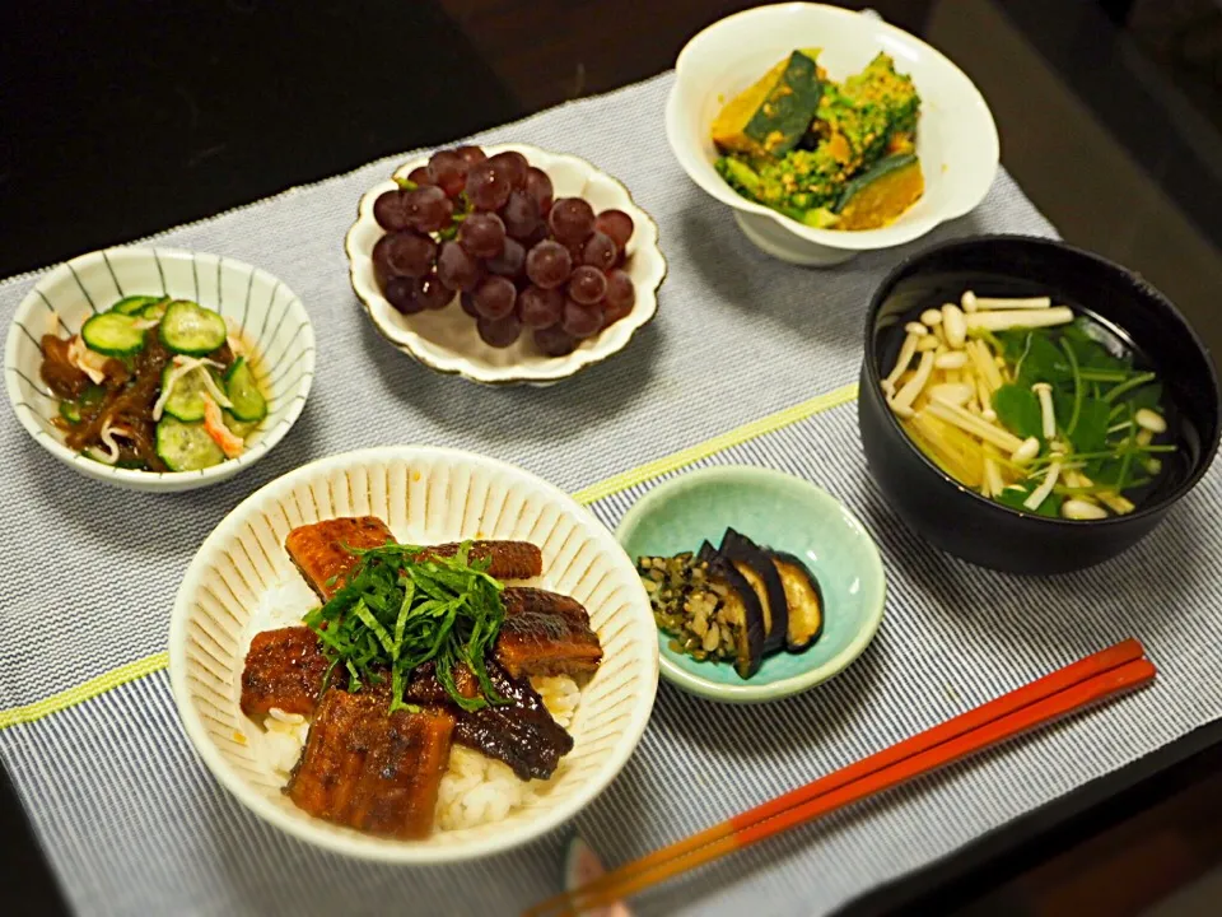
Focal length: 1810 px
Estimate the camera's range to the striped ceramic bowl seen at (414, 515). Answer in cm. That's 61.5cm.
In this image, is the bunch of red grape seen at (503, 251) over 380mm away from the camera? Yes
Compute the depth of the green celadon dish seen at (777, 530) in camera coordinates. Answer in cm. It's roughly 65.7cm from the lens.
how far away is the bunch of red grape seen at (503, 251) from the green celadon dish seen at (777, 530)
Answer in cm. approx 14.4cm
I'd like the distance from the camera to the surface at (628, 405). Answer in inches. I'd estimate 27.5in.
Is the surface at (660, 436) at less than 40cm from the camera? No
